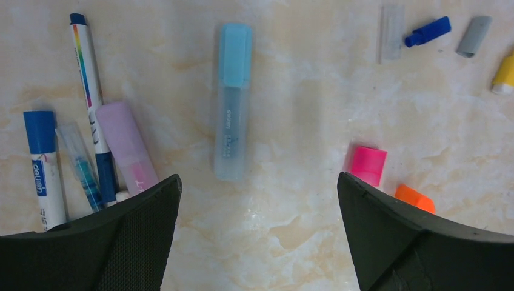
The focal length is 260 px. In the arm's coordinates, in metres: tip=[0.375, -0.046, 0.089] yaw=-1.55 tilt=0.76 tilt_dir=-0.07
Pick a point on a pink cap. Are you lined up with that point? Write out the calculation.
Pink cap: pixel (367, 168)
Going straight down, the gripper lands at: (254, 158)
Gap right in the image ≈ 0.093 m
Gap up in the image ≈ -0.007 m
Image right, in the arm's axes = (cos(yaw), sin(yaw)) = (cos(-1.55), sin(-1.55)) = (0.021, -1.000)
Image up, in the arm's axes = (-sin(yaw), cos(yaw)) = (1.000, 0.021)
Move = gap right × image right + gap up × image up = 0.093 × (0.021, -1.000) + (-0.007) × (1.000, 0.021) = (-0.005, -0.093) m
Target = tip + move = (0.375, -0.046) + (-0.005, -0.093) = (0.370, -0.139) m
Length of the move = √((-0.005)² + (-0.093)²) = 0.093 m
Lined up (within 0.02 m)? 0.093 ≥ 0.02, so no
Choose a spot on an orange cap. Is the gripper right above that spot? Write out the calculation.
Orange cap: pixel (407, 194)
Going straight down, the gripper lands at: (254, 158)
Gap right in the image ≈ 0.132 m
Gap up in the image ≈ -0.031 m
Image right, in the arm's axes = (cos(yaw), sin(yaw)) = (cos(-1.55), sin(-1.55)) = (0.021, -1.000)
Image up, in the arm's axes = (-sin(yaw), cos(yaw)) = (1.000, 0.021)
Move = gap right × image right + gap up × image up = 0.132 × (0.021, -1.000) + (-0.031) × (1.000, 0.021) = (-0.028, -0.133) m
Target = tip + move = (0.375, -0.046) + (-0.028, -0.133) = (0.347, -0.179) m
Length of the move = √((-0.028)² + (-0.133)²) = 0.136 m
Lined up (within 0.02 m)? 0.136 ≥ 0.02, so no
